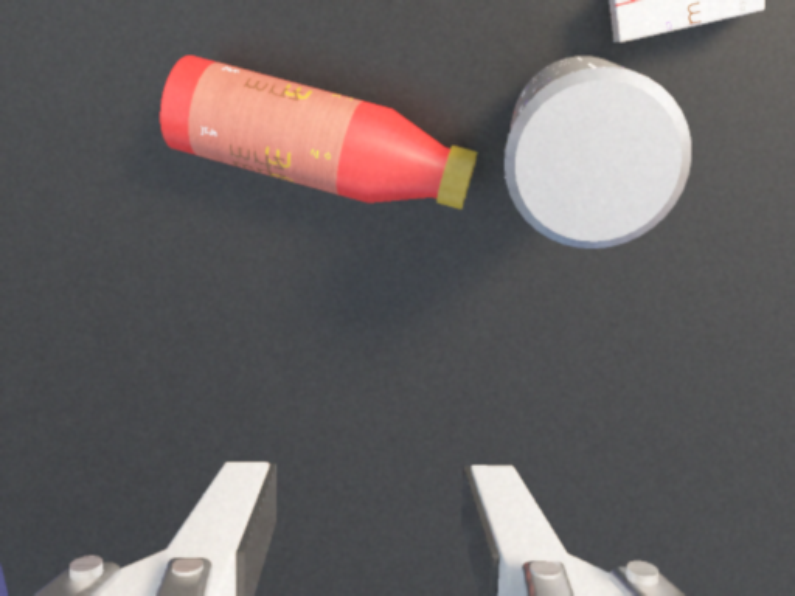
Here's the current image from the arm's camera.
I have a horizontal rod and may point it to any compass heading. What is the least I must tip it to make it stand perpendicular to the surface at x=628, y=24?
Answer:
89 degrees
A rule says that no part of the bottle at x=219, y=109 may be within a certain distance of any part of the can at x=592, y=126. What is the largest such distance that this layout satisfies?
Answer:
1.8cm
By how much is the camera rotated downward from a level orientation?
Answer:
67 degrees
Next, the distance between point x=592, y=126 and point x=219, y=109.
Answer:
18.8cm
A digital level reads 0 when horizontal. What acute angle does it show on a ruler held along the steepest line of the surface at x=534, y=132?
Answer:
0 degrees
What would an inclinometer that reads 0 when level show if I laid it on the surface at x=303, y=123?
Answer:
26 degrees
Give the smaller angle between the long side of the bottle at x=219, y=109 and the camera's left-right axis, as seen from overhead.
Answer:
13 degrees
